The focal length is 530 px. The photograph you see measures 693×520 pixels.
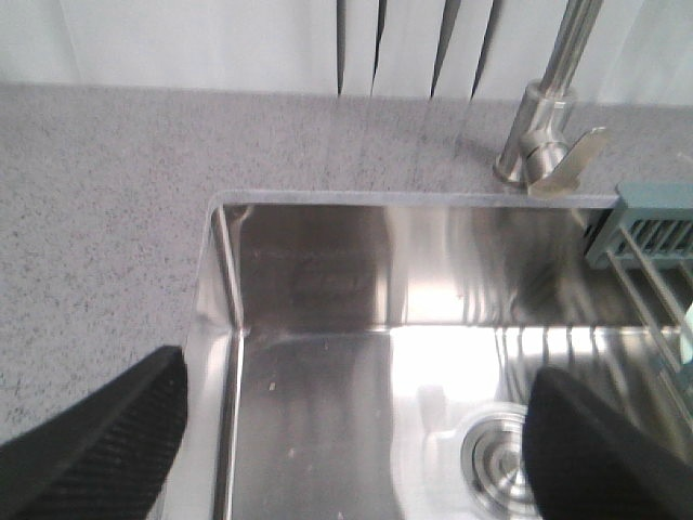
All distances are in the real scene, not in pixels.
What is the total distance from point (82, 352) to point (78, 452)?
0.301 meters

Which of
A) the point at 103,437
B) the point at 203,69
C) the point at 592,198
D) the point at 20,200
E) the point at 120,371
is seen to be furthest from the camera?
the point at 203,69

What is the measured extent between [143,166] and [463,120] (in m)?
0.327

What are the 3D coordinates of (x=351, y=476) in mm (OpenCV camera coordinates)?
(18, 214, 475)

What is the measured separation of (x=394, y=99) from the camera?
1.943 feet

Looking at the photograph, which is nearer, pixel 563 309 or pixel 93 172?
pixel 93 172

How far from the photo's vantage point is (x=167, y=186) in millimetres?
461

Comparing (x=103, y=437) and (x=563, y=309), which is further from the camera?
(x=563, y=309)

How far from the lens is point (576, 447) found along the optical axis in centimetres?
9.2

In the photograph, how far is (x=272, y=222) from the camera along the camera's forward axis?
0.479 m

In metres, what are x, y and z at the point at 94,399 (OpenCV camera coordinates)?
(-0.039, 0.027, 0.089)

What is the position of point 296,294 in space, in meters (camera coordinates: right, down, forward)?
(-0.036, 0.062, 0.556)

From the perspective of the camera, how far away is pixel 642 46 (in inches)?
23.05

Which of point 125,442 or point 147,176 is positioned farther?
point 147,176

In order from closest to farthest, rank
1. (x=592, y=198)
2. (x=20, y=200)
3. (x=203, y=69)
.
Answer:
1. (x=20, y=200)
2. (x=592, y=198)
3. (x=203, y=69)

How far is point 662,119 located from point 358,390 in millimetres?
460

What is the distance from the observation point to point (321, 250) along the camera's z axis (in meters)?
0.517

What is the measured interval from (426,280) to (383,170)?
0.435 feet

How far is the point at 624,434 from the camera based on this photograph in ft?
0.282

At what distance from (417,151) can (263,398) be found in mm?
285

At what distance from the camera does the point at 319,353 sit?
0.578m

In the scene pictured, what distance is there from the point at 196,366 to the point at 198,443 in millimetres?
61

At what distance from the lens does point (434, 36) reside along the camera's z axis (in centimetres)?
55.7
